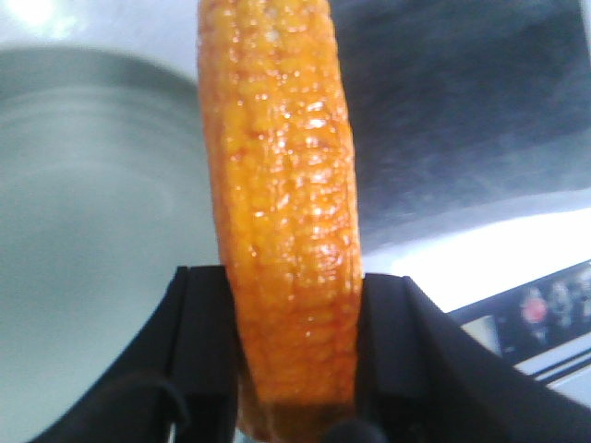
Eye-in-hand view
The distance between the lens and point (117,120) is 7in.
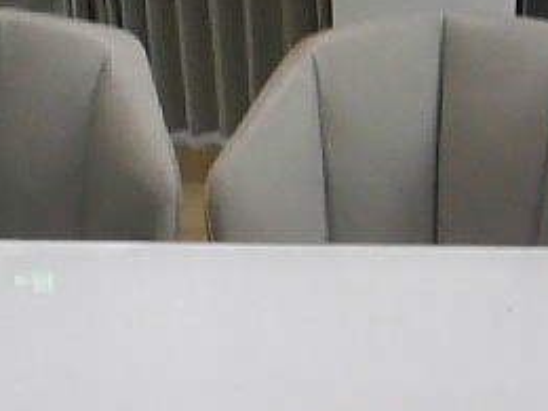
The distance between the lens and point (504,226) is 45in.
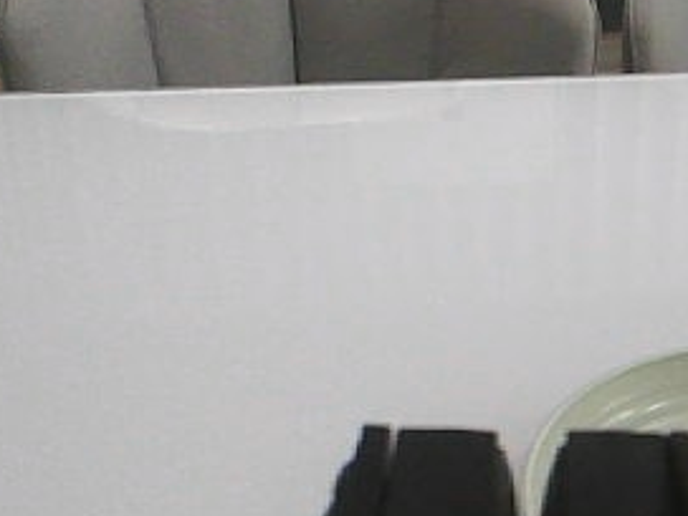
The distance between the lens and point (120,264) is 24in.
